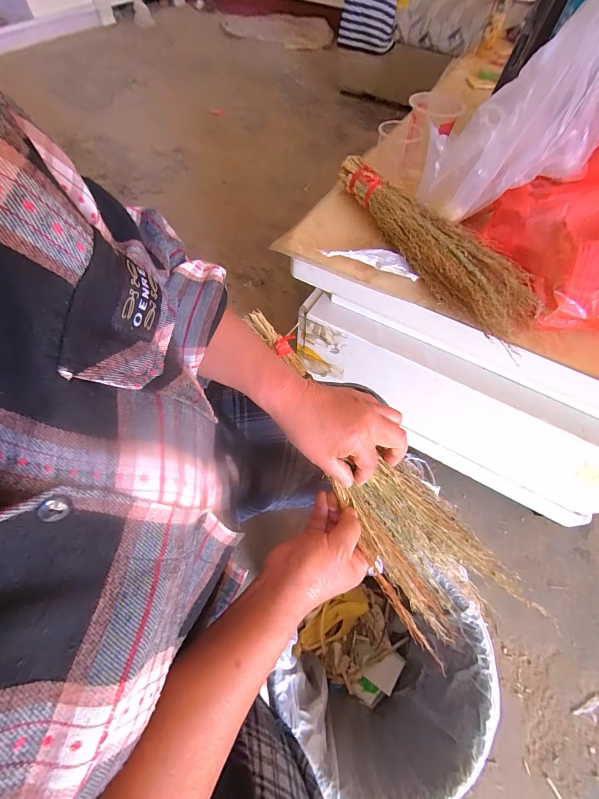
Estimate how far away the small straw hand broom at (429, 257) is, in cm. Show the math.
Opposite edges: (340, 178), (532, 322)
Real size ≈ 32.7 cm
Apparent size = √((532 − 340)² + (322 − 178)²) = 240 px
Focal length ≈ 320 px
Depth = focal length × real size / apparent size = 320 × 32.7 / 240 = 43.6 cm
